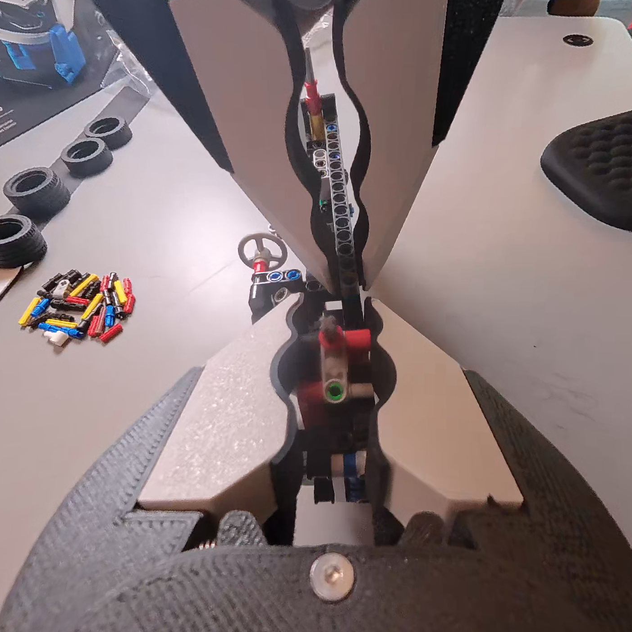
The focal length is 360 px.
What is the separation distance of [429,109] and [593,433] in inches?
7.73

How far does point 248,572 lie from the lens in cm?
5.0

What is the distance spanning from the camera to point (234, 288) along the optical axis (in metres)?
0.276

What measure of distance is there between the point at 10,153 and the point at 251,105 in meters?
0.450

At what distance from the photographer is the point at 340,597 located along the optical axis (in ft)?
0.164

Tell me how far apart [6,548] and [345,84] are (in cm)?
26.3

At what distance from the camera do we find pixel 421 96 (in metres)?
0.097

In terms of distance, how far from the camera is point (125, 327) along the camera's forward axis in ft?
0.869

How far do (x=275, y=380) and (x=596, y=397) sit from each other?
0.209 meters

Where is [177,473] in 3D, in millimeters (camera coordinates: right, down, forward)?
(-25, 30, 68)

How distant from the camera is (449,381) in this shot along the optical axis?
8.8cm

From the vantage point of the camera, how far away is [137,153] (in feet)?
1.283

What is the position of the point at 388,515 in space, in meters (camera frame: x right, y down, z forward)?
(0.038, 0.102, 0.179)

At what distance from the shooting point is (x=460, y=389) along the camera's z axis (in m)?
0.085

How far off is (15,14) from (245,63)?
0.470 m

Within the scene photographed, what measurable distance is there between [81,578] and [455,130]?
0.422m

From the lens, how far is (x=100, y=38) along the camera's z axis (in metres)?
0.459

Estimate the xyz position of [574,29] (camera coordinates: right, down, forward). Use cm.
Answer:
(33.8, -36.9, 46.7)
